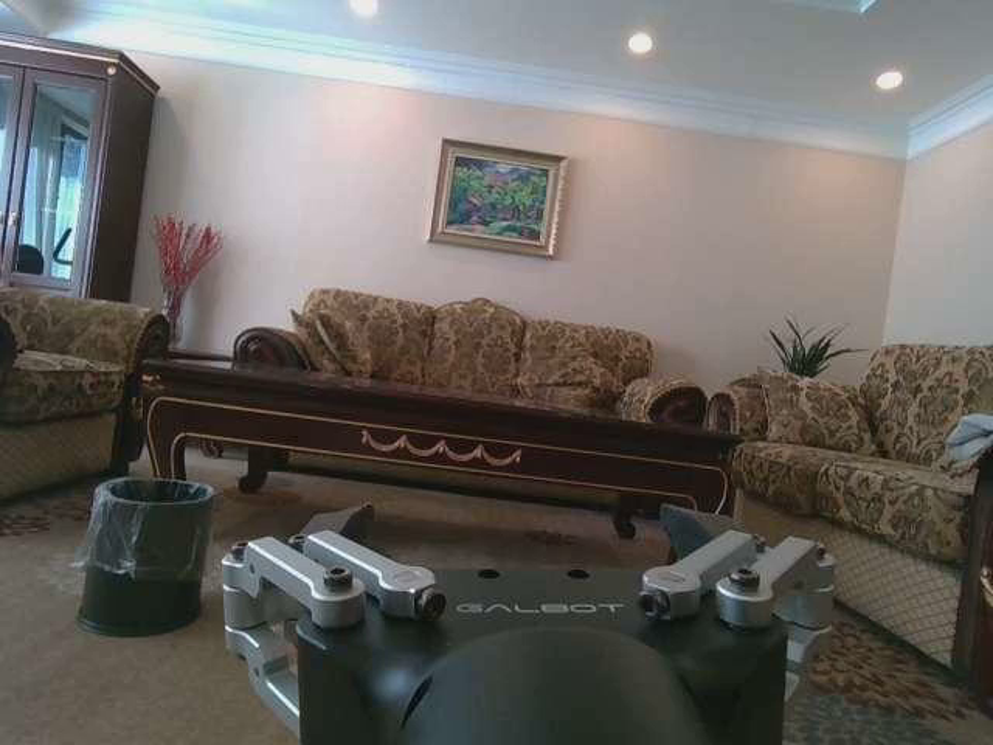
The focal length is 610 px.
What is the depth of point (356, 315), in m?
3.45
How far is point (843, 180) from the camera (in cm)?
386.3
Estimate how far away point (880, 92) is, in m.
3.51
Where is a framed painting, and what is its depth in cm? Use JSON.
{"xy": [498, 197], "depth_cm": 378.0}
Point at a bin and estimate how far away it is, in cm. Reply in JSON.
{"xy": [143, 551], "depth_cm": 114.3}
